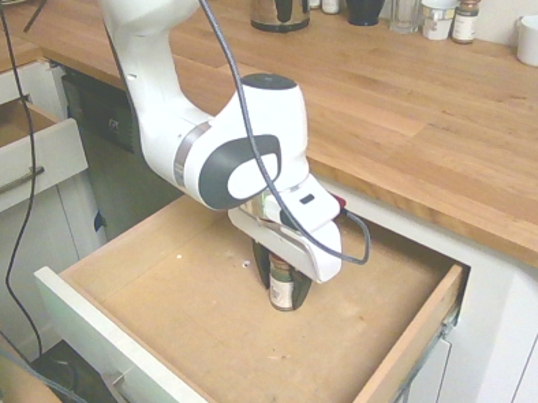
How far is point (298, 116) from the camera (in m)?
0.626
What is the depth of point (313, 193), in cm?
67.1
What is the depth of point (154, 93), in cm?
60.5
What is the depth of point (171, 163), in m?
0.597
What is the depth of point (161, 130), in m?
0.617
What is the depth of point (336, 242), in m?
0.665
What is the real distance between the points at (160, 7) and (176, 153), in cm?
18.7
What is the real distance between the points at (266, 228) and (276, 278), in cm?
11.2
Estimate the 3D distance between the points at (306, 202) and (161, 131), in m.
0.194
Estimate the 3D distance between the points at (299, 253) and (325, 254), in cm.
4.4
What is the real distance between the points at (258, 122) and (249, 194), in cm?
8.1
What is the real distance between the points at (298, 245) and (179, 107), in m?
0.230
